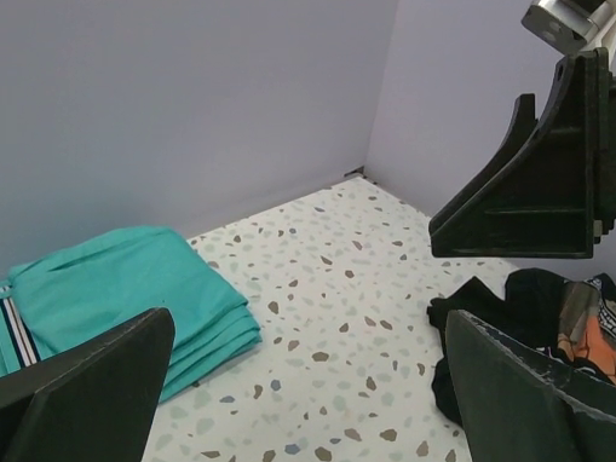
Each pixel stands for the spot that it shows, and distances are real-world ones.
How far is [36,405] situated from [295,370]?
1.650 ft

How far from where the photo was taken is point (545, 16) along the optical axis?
0.271 m

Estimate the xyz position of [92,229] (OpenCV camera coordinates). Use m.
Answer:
(-0.296, -0.002, 0.664)

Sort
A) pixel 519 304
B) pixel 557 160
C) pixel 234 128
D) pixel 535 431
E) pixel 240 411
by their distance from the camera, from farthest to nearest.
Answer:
pixel 234 128, pixel 519 304, pixel 240 411, pixel 557 160, pixel 535 431

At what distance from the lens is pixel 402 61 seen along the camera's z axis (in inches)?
35.61

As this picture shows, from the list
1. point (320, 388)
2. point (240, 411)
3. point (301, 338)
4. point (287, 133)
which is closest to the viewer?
point (240, 411)

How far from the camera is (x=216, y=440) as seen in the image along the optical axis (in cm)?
48.0

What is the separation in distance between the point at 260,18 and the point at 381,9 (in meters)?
0.273

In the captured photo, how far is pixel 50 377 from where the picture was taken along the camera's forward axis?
9.2 cm

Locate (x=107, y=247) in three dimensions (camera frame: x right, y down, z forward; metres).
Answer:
(-0.261, 0.022, 0.626)

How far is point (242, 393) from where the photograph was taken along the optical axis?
0.530 metres

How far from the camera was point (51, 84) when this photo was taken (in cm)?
54.3

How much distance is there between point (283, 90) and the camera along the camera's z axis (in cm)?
78.1

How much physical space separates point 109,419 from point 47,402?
2.6 cm

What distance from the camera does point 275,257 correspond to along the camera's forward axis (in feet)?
2.429

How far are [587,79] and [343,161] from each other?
782 mm

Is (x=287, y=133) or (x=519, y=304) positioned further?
(x=287, y=133)

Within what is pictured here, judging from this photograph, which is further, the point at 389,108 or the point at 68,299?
the point at 389,108

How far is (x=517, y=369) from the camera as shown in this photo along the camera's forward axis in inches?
3.65

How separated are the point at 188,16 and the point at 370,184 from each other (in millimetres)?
495

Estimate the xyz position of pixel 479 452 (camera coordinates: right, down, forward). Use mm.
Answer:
(43, 56, 114)

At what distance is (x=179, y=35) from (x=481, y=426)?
2.033 ft

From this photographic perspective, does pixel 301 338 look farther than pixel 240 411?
Yes
